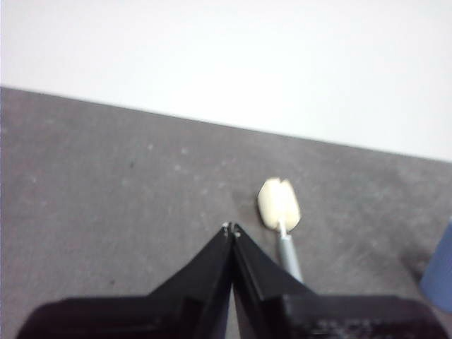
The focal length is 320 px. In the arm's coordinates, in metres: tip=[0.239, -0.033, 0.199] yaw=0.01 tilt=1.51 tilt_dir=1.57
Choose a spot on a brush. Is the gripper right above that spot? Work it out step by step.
Brush: pixel (280, 212)
Spot straight below the gripper: below the image
Offset right in the image ≈ 0.108 m
Offset up in the image ≈ 0.280 m
Image right, in the arm's axes = (cos(yaw), sin(yaw)) = (cos(0.01), sin(0.01)) = (1.000, 0.010)
Image up, in the arm's axes = (-sin(yaw), cos(yaw)) = (-0.010, 1.000)
Move = offset right · image right + offset up · image up = 0.108 · (1.000, 0.010) + 0.280 · (-0.010, 1.000) = (0.105, 0.281) m
Target = tip + move = (0.239, -0.033) + (0.105, 0.281) = (0.344, 0.248) m
Distance to move = √(0.105² + 0.281²) = 0.300 m
Lined up (within 0.02 m)? 0.300 ≥ 0.02, so no
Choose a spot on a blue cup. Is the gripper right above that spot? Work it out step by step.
Blue cup: pixel (439, 275)
Spot straight below the gripper: below the image
Offset right in the image ≈ 0.307 m
Offset up in the image ≈ 0.207 m
Image right, in the arm's axes = (cos(yaw), sin(yaw)) = (cos(0.01), sin(0.01)) = (1.000, 0.010)
Image up, in the arm's axes = (-sin(yaw), cos(yaw)) = (-0.010, 1.000)
Move = offset right · image right + offset up · image up = 0.307 · (1.000, 0.010) + 0.207 · (-0.010, 1.000) = (0.305, 0.210) m
Target = tip + move = (0.239, -0.033) + (0.305, 0.210) = (0.544, 0.177) m
Distance to move = √(0.305² + 0.210²) = 0.370 m
Lined up (within 0.02 m)? 0.370 ≥ 0.02, so no
